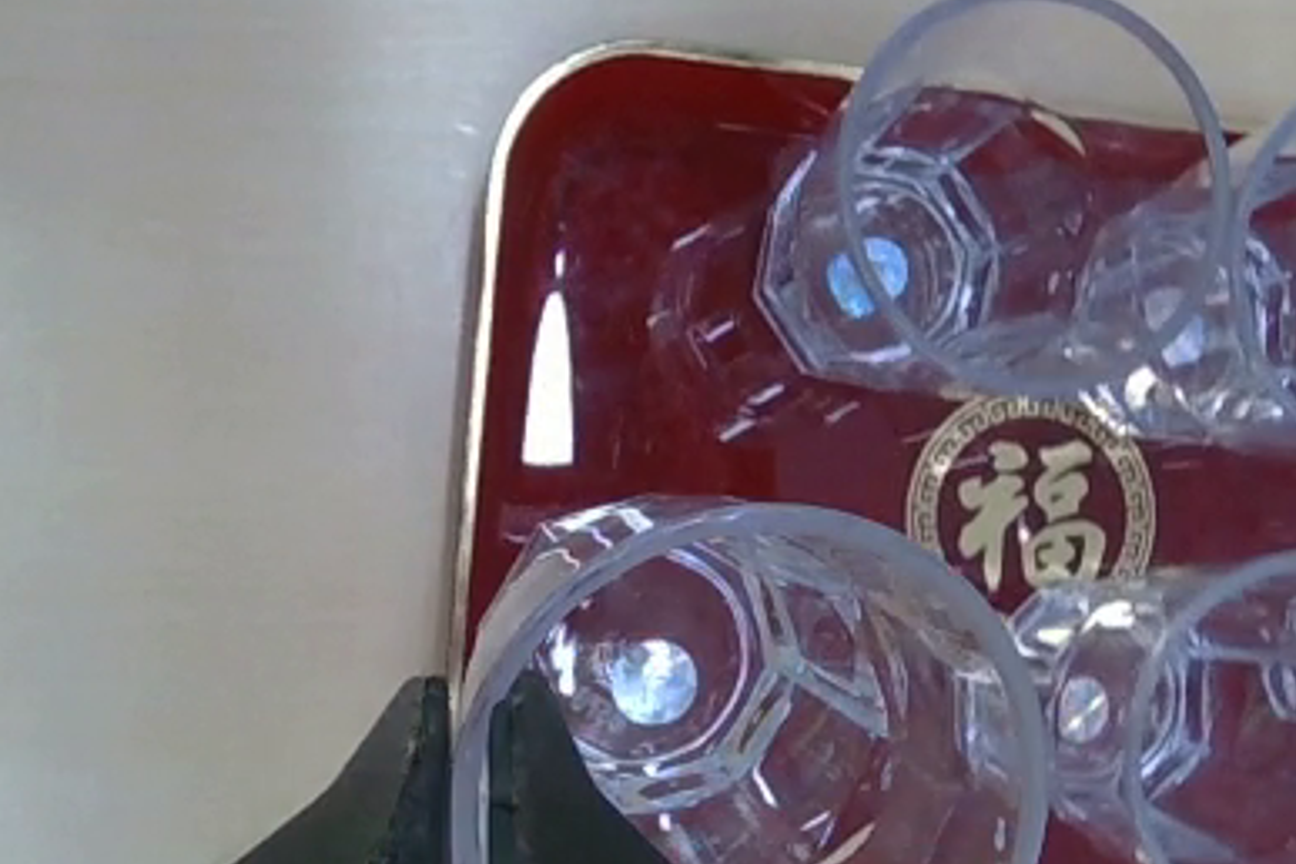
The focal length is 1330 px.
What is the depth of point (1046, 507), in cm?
27.1
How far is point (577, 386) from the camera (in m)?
0.261
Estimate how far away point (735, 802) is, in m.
0.254
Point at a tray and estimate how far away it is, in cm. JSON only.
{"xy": [634, 373], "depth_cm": 26.2}
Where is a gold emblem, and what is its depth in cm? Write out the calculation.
Position in the image: (1029, 497)
Endpoints: (1029, 400), (1029, 591)
Size in the image = 591 - 400 = 191 px
True size ~ 3.9 cm
Depth = focal length * true size / size in the image = 1330 * 3.9 / 191 = 27.2 cm
